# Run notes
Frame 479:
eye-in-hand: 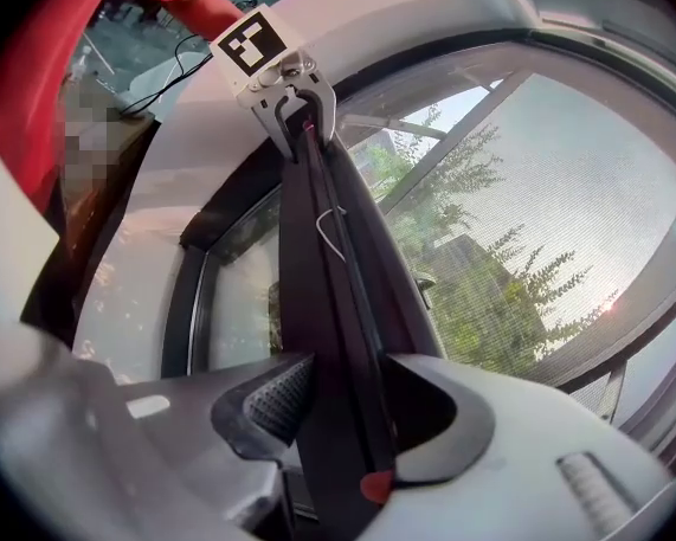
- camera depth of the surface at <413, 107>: 34.7 cm
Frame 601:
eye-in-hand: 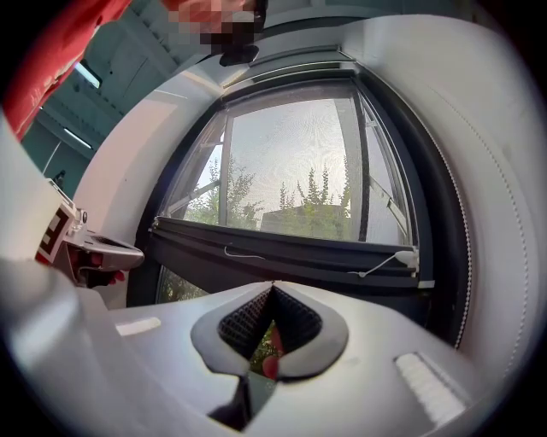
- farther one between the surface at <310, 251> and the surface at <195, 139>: the surface at <195, 139>
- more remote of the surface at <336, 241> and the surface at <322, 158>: the surface at <322, 158>
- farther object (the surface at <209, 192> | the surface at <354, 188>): the surface at <209, 192>
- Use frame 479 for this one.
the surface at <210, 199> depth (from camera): 47.4 cm
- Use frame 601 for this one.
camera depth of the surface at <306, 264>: 17.2 cm
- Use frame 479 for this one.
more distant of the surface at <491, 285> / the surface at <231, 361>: the surface at <231, 361>
